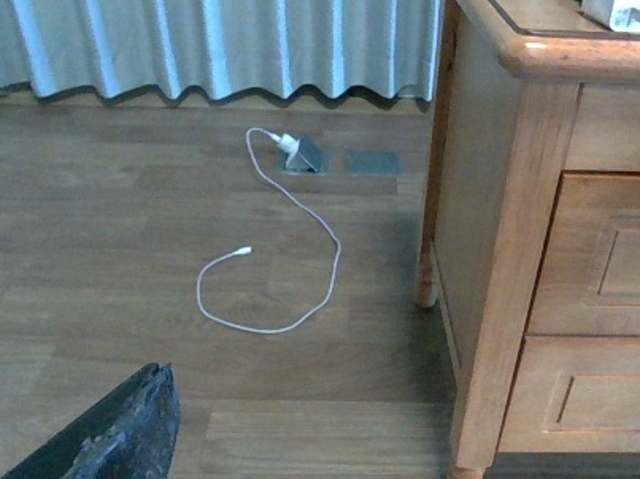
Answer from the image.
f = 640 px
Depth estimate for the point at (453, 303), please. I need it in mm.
~680 millimetres.
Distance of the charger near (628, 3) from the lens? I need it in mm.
~368 millimetres.
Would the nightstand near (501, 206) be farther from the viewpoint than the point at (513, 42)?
Yes.
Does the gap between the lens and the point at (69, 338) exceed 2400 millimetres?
No.
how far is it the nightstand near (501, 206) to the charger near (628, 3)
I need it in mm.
~152 millimetres.
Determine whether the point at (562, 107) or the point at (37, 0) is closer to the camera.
The point at (562, 107).
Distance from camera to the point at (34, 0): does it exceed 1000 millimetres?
Yes.
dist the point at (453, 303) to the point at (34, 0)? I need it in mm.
~1425 millimetres.
